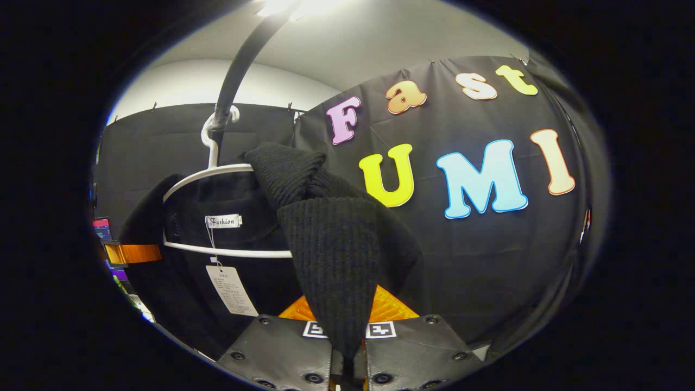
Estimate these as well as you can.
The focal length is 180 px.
- distance camera to pixel [275, 91]: 188.7 cm
- far object pixel [476, 279] vs pixel [392, 146]: pixel [392, 146]
- direct distance pixel [392, 146]–pixel [472, 201]: 45.7 cm
- pixel [472, 201] or pixel [372, 102] farther away: pixel [372, 102]
- Euclidean distance pixel [239, 274] to pixel [275, 91]: 272.3 cm
- depth at pixel [239, 274]: 15.2 cm
- Euclidean distance pixel [372, 102] to pixel [476, 279]: 111.3 cm
- camera-to-pixel [496, 216] distance: 45.4 cm
